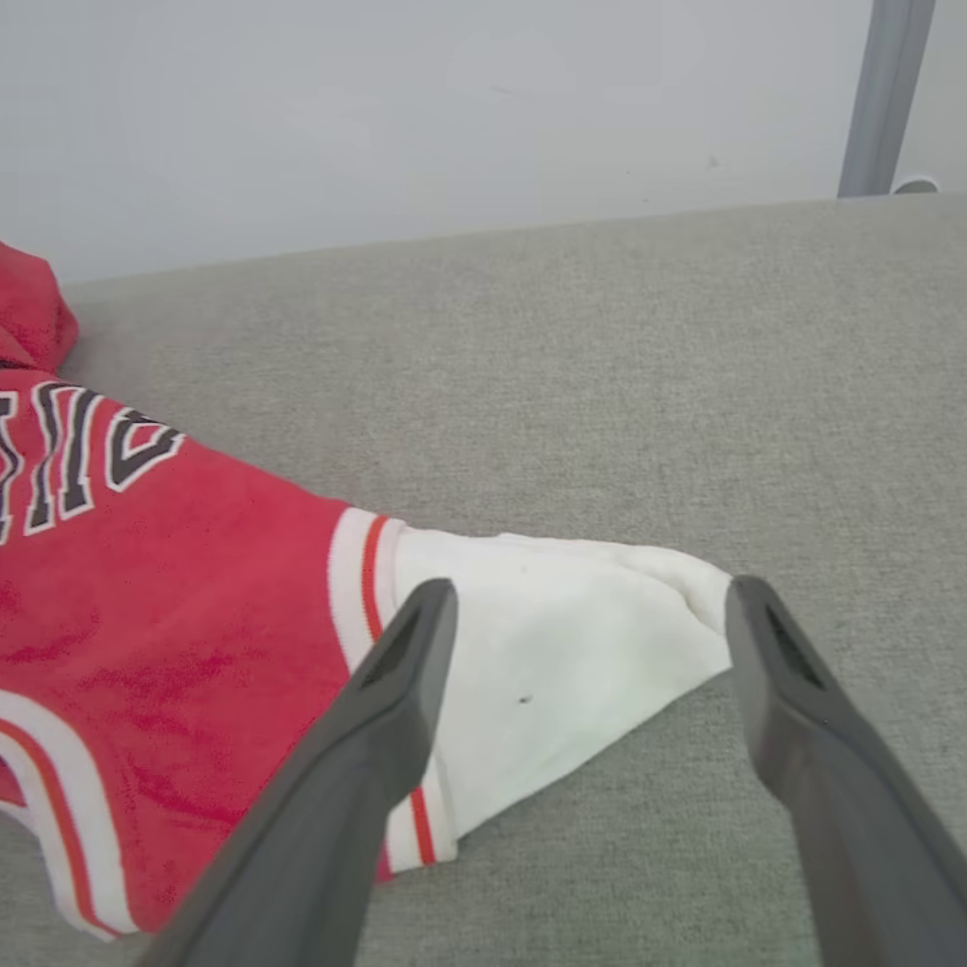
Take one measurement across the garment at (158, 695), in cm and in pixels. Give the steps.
Physical size ≈ 12.6 cm
Opposite edges: (59, 908), (262, 472)
Apparent size = √((262 − 59)² + (908 − 472)²) = 481 px
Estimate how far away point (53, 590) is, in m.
0.204
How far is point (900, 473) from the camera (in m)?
0.235
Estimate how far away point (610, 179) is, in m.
0.517
